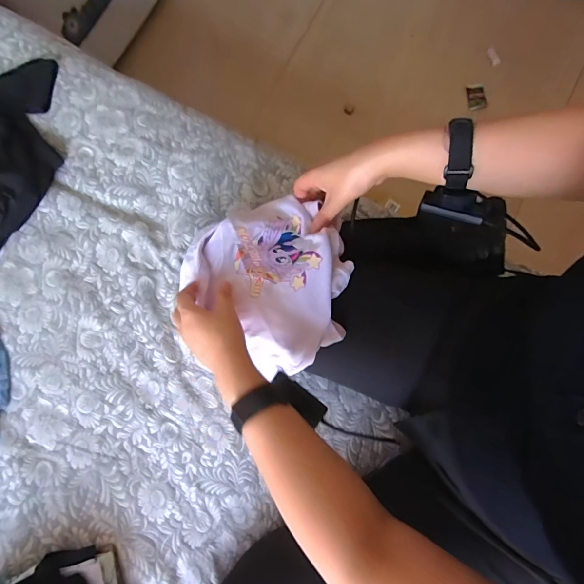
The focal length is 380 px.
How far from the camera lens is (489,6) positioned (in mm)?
1221

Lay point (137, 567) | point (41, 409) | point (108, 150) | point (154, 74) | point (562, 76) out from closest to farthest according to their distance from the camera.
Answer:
point (137, 567) → point (41, 409) → point (108, 150) → point (562, 76) → point (154, 74)

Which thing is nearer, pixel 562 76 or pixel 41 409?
pixel 41 409

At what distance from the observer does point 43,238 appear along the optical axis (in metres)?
0.601

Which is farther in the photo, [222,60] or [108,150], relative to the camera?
[222,60]

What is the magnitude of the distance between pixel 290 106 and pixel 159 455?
1372 mm

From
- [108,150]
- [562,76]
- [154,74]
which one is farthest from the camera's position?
[154,74]

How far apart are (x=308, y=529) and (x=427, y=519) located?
0.229 metres

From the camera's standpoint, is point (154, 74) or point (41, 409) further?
point (154, 74)

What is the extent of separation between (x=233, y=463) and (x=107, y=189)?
47.5 centimetres

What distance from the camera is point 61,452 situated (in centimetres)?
52.4

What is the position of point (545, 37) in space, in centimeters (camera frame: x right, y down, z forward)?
(72.8, -72.4, 121.9)

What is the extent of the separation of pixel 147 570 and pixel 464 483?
43.6 centimetres

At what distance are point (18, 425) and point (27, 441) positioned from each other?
2.8 cm

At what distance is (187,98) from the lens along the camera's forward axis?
147.3 cm

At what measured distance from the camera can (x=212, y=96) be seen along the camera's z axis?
1476mm

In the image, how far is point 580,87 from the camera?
1248 mm

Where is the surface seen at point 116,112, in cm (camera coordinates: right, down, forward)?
(-29.3, -29.3, 65.0)

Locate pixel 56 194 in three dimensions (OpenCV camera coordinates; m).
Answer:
(-0.381, -0.155, 0.615)

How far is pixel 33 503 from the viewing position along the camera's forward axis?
49.6cm

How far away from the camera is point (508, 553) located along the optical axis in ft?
1.279

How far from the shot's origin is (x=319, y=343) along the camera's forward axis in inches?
17.88

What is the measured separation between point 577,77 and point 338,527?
1493 mm
